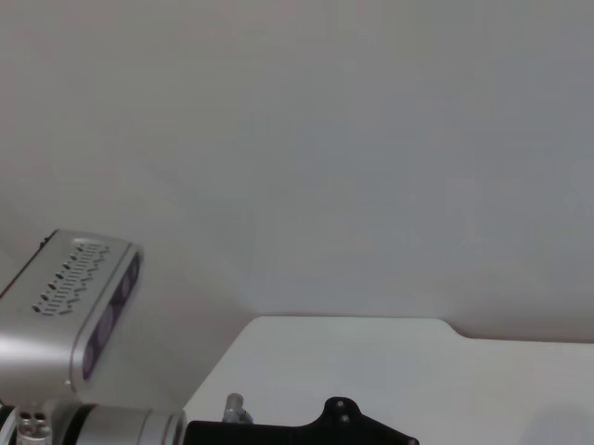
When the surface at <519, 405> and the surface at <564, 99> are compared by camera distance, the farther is the surface at <519, 405>.
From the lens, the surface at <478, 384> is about 51.9 cm away.
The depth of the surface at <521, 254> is 48.7 cm.
